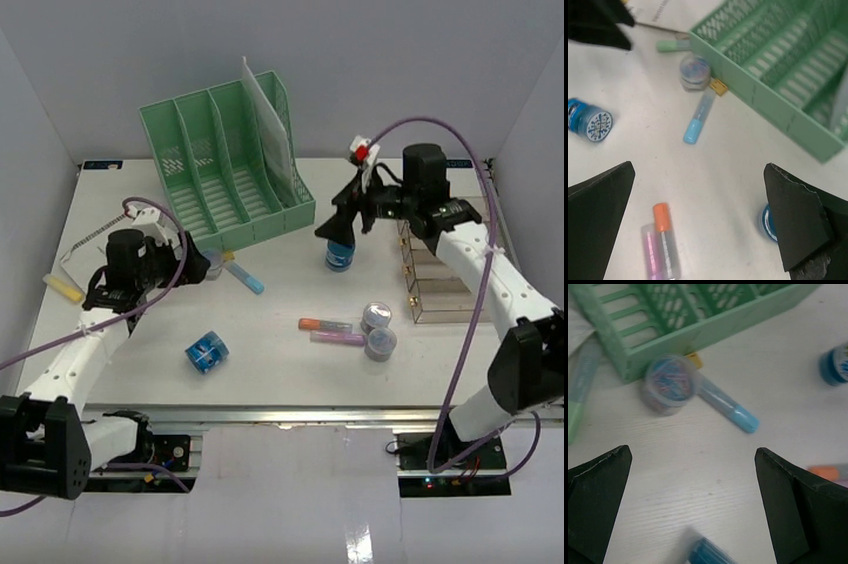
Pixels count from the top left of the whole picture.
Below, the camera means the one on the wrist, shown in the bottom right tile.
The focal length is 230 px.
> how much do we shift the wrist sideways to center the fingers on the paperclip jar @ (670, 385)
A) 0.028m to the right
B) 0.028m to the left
B
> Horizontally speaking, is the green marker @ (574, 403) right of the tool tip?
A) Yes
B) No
B
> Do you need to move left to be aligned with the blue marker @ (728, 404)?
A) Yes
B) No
B
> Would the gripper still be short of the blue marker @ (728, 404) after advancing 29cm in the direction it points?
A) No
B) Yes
A
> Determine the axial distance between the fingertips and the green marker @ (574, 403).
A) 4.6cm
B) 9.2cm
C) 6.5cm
B
